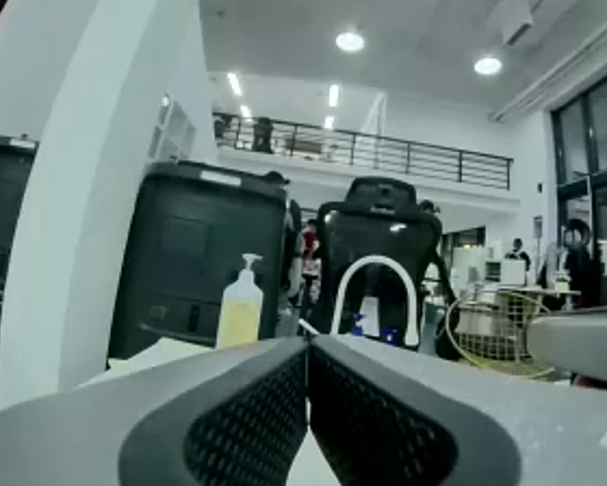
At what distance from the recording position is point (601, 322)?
0.389ft

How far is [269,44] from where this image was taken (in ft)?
18.600

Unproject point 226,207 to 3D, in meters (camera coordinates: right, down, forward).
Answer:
(-0.256, -0.114, 1.073)

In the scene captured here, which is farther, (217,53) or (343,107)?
(343,107)

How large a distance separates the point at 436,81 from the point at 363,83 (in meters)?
1.614

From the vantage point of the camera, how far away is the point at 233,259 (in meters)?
1.074

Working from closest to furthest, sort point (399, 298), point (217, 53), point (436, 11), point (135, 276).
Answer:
1. point (135, 276)
2. point (399, 298)
3. point (436, 11)
4. point (217, 53)

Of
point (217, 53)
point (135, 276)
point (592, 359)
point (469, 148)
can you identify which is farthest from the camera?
point (469, 148)

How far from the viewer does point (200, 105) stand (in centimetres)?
330.3

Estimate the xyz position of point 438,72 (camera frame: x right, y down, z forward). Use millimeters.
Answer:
(2804, -3398, 5768)

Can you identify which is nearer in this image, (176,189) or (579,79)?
(176,189)

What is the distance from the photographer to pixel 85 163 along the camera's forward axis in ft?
2.366

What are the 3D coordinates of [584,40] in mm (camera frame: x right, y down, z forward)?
(4869, -3219, 3817)

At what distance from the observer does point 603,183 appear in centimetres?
439.9

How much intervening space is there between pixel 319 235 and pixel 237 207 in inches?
16.94

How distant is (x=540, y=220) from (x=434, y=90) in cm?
354.9

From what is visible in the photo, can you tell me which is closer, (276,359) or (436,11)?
(276,359)

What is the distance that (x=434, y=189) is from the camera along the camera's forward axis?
20.802ft

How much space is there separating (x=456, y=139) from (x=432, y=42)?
229.8cm

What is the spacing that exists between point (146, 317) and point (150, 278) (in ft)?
0.406

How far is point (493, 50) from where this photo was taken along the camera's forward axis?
15.888 feet

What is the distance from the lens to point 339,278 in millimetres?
1417

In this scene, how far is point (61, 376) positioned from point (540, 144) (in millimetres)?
7700
